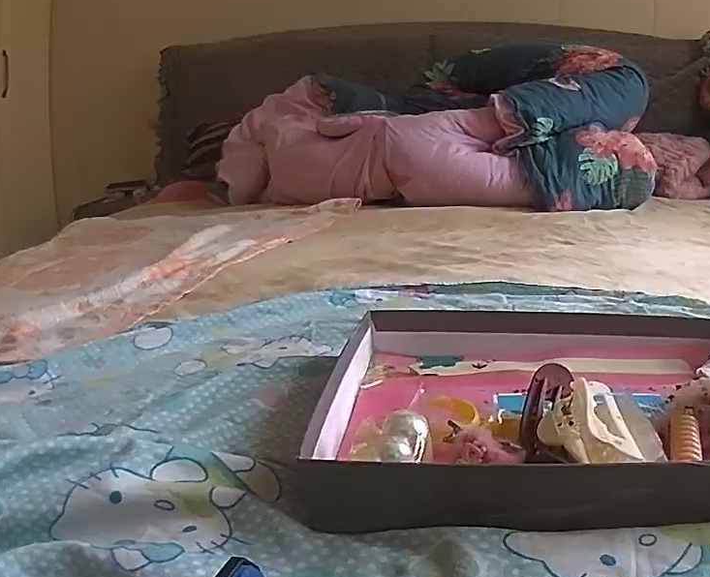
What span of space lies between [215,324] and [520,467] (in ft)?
1.289

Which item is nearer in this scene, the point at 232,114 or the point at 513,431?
the point at 513,431

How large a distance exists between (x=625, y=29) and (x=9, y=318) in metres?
2.321

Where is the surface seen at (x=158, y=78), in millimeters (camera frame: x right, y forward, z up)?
(-856, 2318, 891)

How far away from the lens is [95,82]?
258.0 cm

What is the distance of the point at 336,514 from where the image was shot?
26.4 centimetres

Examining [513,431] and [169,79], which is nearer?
[513,431]

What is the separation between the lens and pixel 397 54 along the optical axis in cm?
213.6

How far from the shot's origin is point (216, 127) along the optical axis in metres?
2.181

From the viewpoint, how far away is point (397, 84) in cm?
212.8

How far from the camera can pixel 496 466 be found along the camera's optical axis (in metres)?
0.245

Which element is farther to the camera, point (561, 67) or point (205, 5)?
point (205, 5)

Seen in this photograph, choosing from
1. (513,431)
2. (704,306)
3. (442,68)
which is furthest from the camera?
(442,68)

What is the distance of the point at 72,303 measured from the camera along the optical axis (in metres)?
0.745

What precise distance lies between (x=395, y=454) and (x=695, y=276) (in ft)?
2.092

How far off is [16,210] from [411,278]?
249.1cm

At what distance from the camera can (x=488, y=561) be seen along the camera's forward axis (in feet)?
0.754

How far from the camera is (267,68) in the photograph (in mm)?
2219

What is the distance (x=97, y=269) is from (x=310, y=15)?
175.1 centimetres

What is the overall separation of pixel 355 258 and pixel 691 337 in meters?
0.493

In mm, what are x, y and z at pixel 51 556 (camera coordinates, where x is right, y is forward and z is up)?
(-156, 244, -117)

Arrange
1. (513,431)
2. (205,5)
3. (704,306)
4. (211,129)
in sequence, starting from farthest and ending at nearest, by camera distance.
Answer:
(205,5)
(211,129)
(704,306)
(513,431)

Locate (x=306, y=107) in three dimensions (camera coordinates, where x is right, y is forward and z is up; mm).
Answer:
(-187, 1994, 620)
